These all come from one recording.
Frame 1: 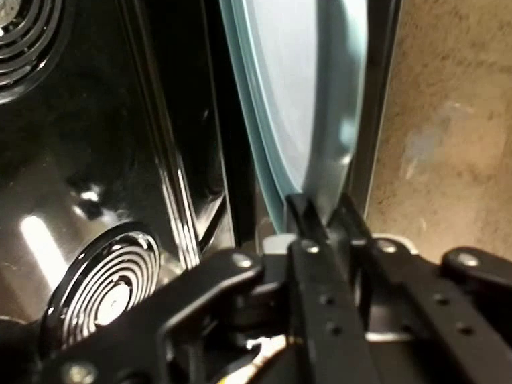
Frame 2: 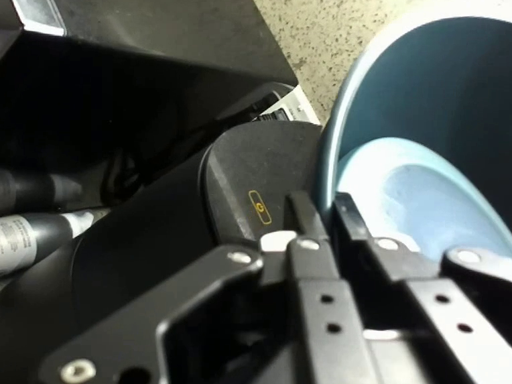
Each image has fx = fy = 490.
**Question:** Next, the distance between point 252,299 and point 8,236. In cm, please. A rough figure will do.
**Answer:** Around 38cm, point to point.

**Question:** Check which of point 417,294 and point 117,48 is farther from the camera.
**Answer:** Point 117,48 is more distant.

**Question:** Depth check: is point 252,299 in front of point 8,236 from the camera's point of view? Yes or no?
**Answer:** Yes.

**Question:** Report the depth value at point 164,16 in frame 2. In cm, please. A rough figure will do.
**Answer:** Estimated at 35cm.

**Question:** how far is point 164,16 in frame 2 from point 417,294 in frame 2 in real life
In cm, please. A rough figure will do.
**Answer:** It comes to 31cm.

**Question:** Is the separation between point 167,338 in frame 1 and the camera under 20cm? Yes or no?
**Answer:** Yes.

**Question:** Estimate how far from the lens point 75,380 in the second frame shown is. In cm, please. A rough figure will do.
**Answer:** It's about 8cm away.

